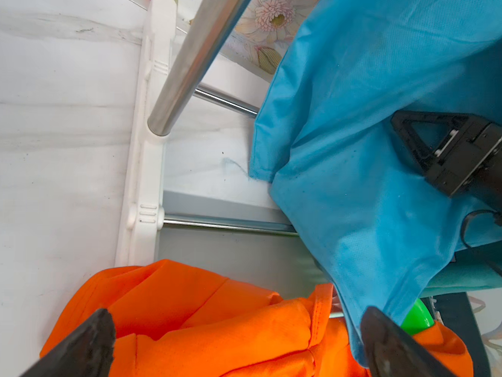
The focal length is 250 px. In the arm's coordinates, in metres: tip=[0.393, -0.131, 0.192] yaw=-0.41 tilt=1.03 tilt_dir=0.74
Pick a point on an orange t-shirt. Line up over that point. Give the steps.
Orange t-shirt: at (218, 345)
Spot straight below the gripper: (161, 315)
Gap right in the image ≈ 0.026 m
Gap up in the image ≈ -0.015 m
Image right, in the arm's axes = (cos(yaw), sin(yaw)) = (cos(-0.41), sin(-0.41)) = (0.917, -0.399)
Image up, in the arm's axes = (-sin(yaw), cos(yaw)) = (0.399, 0.917)
Move = gap right · image right + gap up · image up = 0.026 · (0.917, -0.399) + (-0.015) · (0.399, 0.917) = (0.018, -0.024) m
Target = tip + move = (0.393, -0.131) + (0.018, -0.024) = (0.411, -0.155) m
Length of the move = √(0.018² + (-0.024)²) = 0.030 m
Lined up before moving (within 0.02 m)? 0.030 ≥ 0.02, so no
